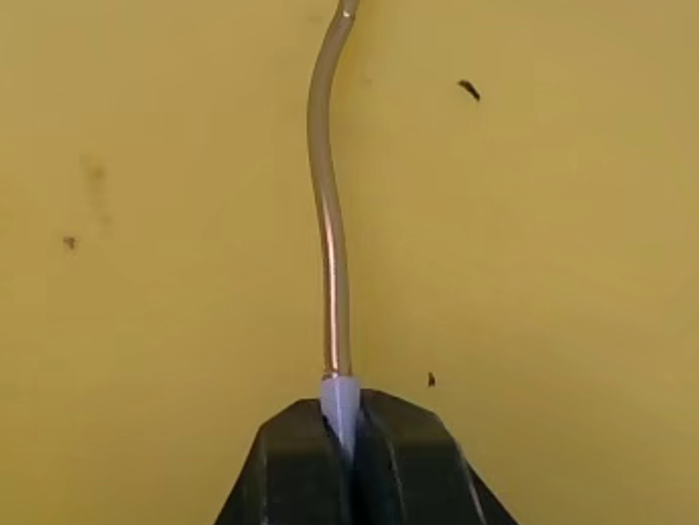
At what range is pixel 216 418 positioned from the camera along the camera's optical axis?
10.9cm

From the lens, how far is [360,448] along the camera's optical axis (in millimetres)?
86

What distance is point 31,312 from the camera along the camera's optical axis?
4.47 inches

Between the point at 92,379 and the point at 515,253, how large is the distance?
6.6cm

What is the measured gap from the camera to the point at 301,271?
0.119m

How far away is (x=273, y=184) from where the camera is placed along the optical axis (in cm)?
12.4

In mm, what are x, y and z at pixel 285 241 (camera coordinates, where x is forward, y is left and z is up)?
(120, 10, 3)

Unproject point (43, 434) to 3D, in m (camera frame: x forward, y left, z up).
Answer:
(0.107, 0.043, -0.024)

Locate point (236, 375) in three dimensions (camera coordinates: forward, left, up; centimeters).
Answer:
(11.2, 1.6, -1.6)

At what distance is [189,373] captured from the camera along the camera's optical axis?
11.2 cm

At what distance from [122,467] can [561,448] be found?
0.202 ft

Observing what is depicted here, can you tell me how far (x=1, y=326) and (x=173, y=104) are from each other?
0.044 meters

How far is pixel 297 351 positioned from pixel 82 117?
52mm

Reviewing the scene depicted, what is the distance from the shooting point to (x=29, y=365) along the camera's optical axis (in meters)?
0.110

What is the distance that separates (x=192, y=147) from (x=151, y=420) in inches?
1.72

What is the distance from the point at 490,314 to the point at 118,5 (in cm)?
8.0

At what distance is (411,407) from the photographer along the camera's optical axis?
91 millimetres

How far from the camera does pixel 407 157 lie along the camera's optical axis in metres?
0.127
